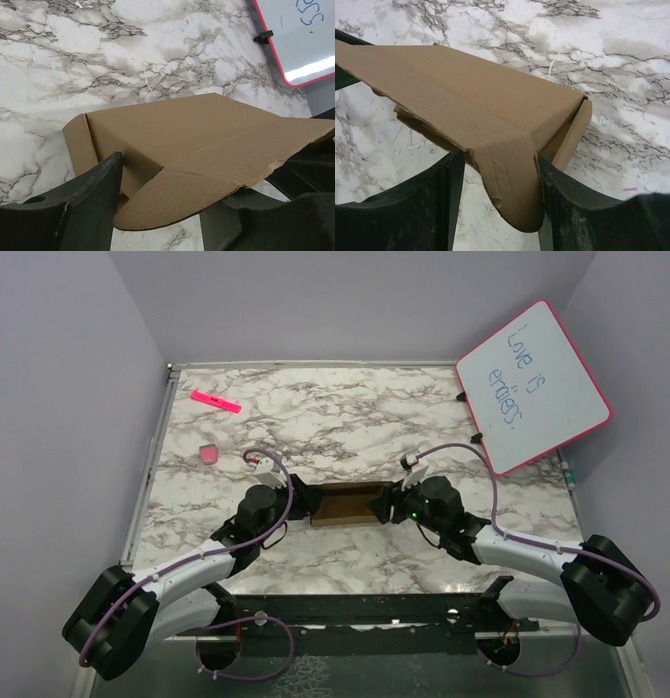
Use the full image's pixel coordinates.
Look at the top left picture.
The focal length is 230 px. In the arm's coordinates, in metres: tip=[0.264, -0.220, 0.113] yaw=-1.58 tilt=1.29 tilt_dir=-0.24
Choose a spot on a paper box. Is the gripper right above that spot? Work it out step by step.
Paper box: at (191, 131)
Spot straight below the gripper: (157, 156)
Gap right in the image ≈ 0.027 m
Gap up in the image ≈ 0.022 m
Image right, in the arm's axes = (cos(yaw), sin(yaw)) = (cos(-1.58), sin(-1.58)) = (-0.009, -1.000)
Image up, in the arm's axes = (-sin(yaw), cos(yaw)) = (1.000, -0.009)
Move = gap right × image right + gap up × image up = 0.027 × (-0.009, -1.000) + 0.022 × (1.000, -0.009) = (0.022, -0.027) m
Target = tip + move = (0.264, -0.220) + (0.022, -0.027) = (0.286, -0.247) m
Distance to move = √(0.022² + (-0.027)²) = 0.035 m
Lined up (within 0.02 m)? 0.035 ≥ 0.02, so no
